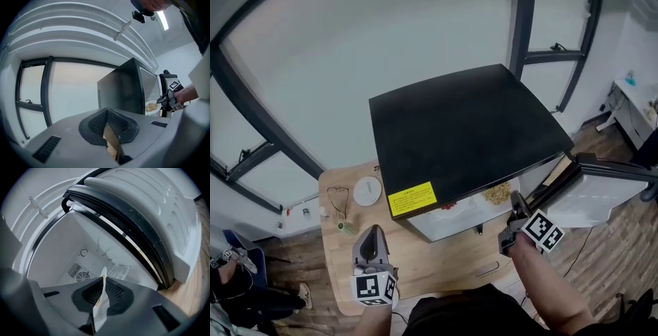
The camera is separated from the spot at (112, 285) by 0.078 meters.
From the viewpoint of this photo, the round fan grille at pixel (82, 276) is 0.259 meters away.
The actual distance between the spot at (70, 273) and the spot at (78, 252) is close to 0.132 meters.
Between the spot at (70, 273) and the spot at (72, 289), the one that comes first in depth is the spot at (72, 289).
